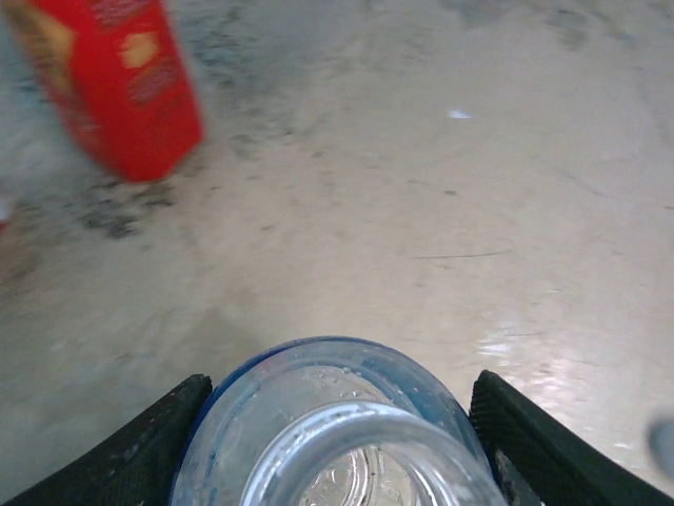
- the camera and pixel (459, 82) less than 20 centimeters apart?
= no
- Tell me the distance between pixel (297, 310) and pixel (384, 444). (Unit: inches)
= 5.2
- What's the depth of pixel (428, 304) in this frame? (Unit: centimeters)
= 21.9
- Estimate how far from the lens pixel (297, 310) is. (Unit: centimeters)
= 21.1
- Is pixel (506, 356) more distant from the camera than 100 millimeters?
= yes
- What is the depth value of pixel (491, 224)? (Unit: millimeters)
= 248
